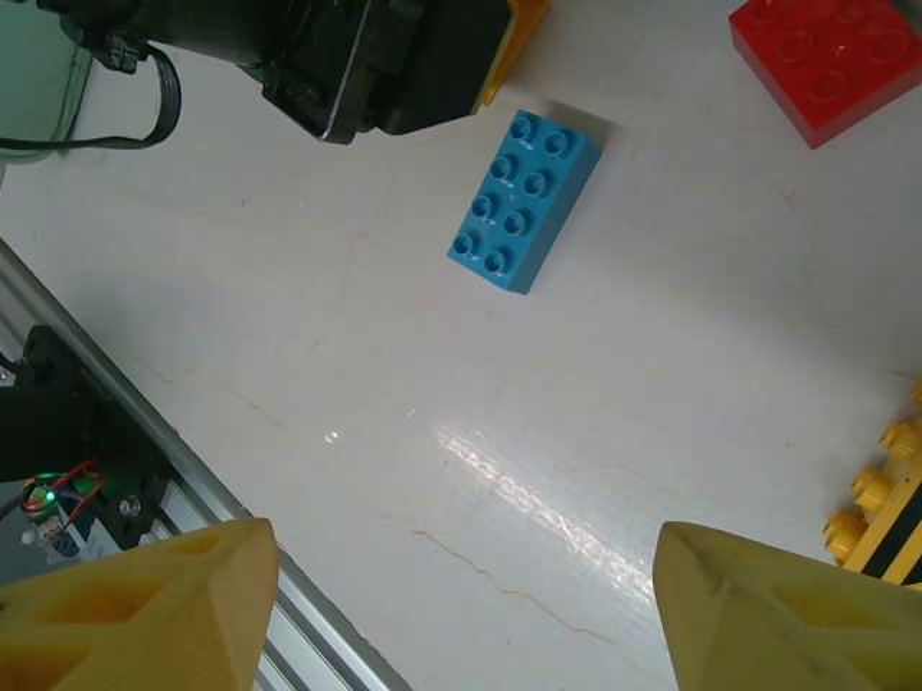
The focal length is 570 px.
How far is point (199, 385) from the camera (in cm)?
34.4
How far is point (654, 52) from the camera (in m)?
0.209
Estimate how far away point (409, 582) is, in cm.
25.9
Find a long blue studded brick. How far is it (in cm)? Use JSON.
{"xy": [542, 166], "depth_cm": 21.1}
